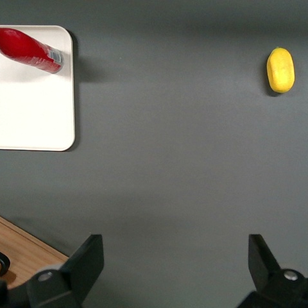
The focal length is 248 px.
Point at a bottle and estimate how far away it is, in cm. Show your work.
Position in the image: (24, 47)
Opposite edges: (14, 60), (25, 34)
Apparent size = sqrt((25 - 14)^2 + (60 - 34)^2) = 28 px
Physical size: about 4.9 cm
Distance from the camera = focal length * physical size / apparent size = 248 * 4.9 / 28 = 43.4 cm
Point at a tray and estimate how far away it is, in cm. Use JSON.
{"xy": [25, 108], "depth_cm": 53.3}
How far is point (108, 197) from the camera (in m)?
0.553
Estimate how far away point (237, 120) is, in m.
0.522
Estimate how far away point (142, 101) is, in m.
0.524
